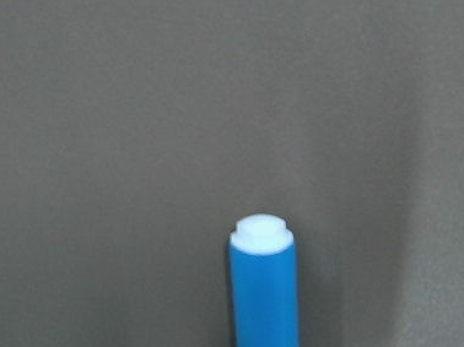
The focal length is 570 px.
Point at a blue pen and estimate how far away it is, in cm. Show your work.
Location: (263, 263)
Edge pixels: (236, 333), (297, 331)
Span in pixels = √((297 - 236)² + (333 - 331)²) = 61 px
Real span ≈ 1.5 cm
Depth = focal length · real span / span in pixels = 570 · 1.5 / 61 = 14.0 cm
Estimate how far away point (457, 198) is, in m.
0.137
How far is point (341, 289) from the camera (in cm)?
14.4
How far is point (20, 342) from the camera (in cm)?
15.6
